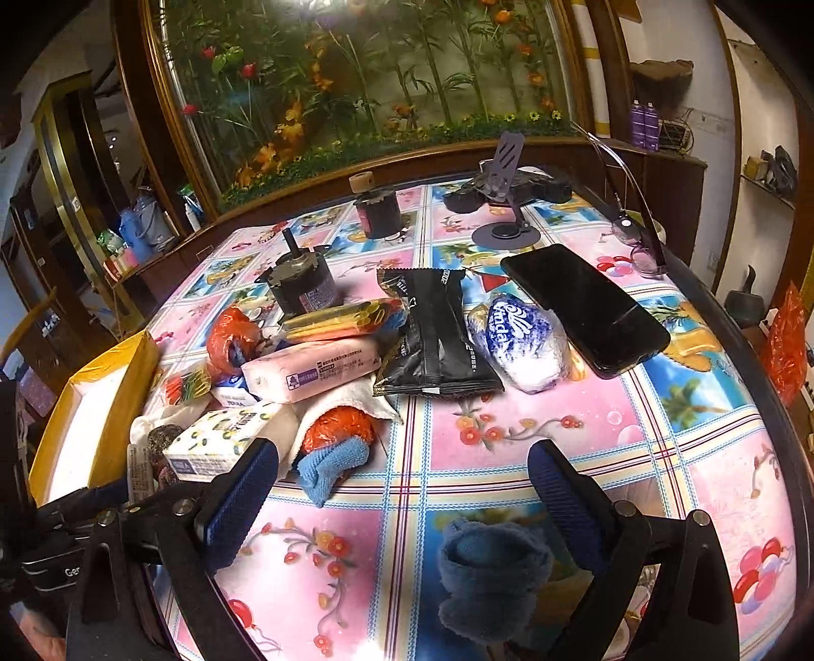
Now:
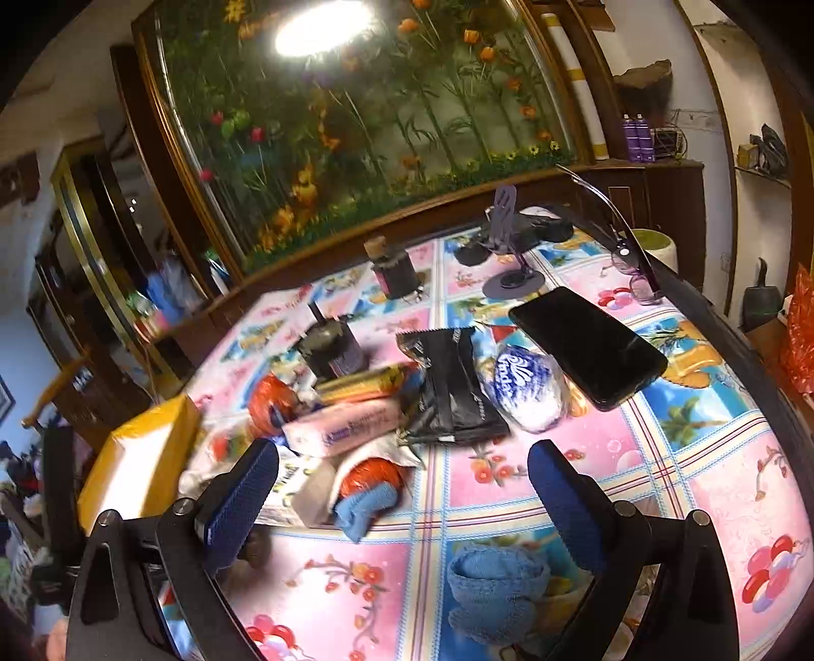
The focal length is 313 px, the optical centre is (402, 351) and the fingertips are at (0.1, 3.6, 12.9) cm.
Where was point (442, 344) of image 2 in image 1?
[429, 285]
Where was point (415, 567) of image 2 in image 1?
[389, 539]
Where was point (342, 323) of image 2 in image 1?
[318, 255]
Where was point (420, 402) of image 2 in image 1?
[402, 346]
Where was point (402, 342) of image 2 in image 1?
[383, 280]
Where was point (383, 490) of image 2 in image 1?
[353, 445]
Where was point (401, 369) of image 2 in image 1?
[381, 306]
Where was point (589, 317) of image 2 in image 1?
[590, 277]
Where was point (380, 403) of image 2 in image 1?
[355, 343]
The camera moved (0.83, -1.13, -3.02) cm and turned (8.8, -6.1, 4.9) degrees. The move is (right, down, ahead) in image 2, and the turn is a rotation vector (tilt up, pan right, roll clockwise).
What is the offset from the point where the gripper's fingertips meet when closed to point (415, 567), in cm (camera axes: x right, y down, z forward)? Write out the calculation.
In image 1: (389, 539)
Lens distortion: too large to triangulate
Depth by eye ≈ 15.1 cm
Right of the camera ≈ 0.8 cm
Down from the camera ≈ 12.7 cm
Offset = (right, down, depth) - fingertips = (0.8, 12.7, 15.1) - (0.1, 3.6, 12.9) = (0.7, 9.1, 2.2) cm
Between the fingers? no
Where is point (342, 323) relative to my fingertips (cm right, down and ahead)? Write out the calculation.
In image 1: (318, 255)
Lens distortion: too large to triangulate
Depth by eye ≈ 32.4 cm
Right of the camera = (x - centre x) * depth / focal length = (342 - 402) * 32.4 / 313 = -6.2 cm
Down from the camera = (y - centre y) * depth / focal length = (323 - 351) * 32.4 / 313 = -2.9 cm
Offset = (right, down, depth) - fingertips = (-6.2, -2.9, 32.4) - (0.1, 3.6, 12.9) = (-6.3, -6.5, 19.5) cm
Between the fingers? no
